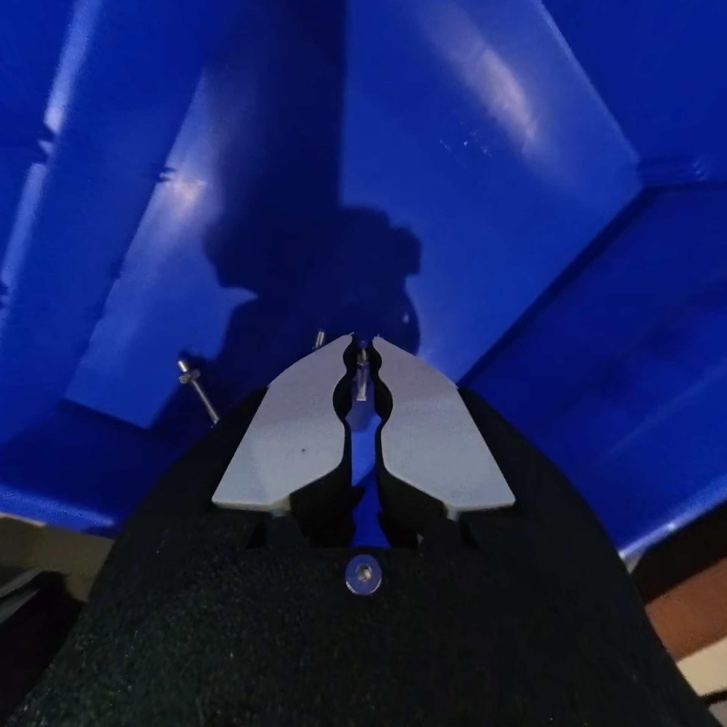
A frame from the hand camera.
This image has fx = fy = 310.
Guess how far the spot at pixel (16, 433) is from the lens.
Approximately 13.7 centimeters.
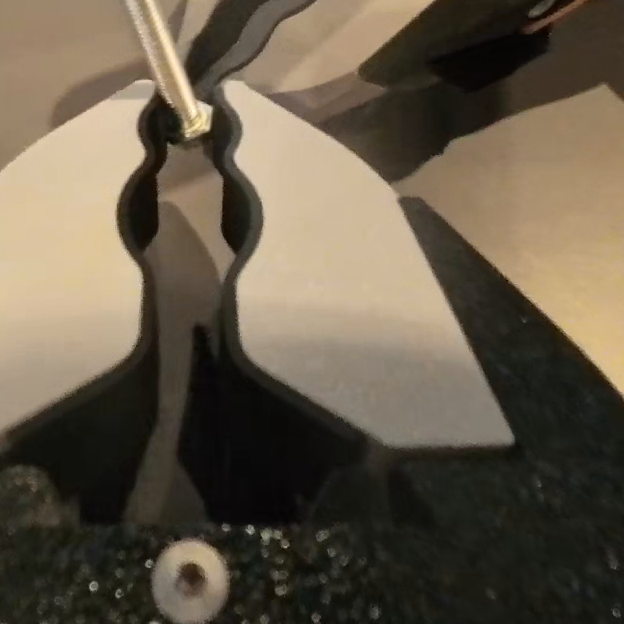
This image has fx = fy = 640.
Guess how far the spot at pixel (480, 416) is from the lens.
Approximately 7.6 centimeters.
